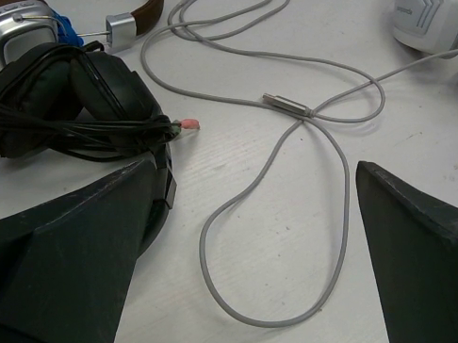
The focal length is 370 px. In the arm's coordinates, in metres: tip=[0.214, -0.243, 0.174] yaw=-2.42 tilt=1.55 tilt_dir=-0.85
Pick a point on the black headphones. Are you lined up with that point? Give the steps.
Black headphones: at (27, 107)
Going straight down, the gripper lands at: (218, 280)
Gap right in the image ≈ -0.144 m
Gap up in the image ≈ 0.084 m
Image right, in the arm's axes = (cos(yaw), sin(yaw)) = (cos(-2.42), sin(-2.42)) = (-0.751, -0.661)
Image up, in the arm's axes = (-sin(yaw), cos(yaw)) = (0.661, -0.751)
Move = gap right * image right + gap up * image up = -0.144 * (-0.751, -0.661) + 0.084 * (0.661, -0.751) = (0.164, 0.032) m
Target = tip + move = (0.214, -0.243) + (0.164, 0.032) = (0.378, -0.211) m
Distance to move = sqrt(0.164^2 + 0.032^2) = 0.167 m
Lined up (within 0.02 m)? 0.167 >= 0.02, so no
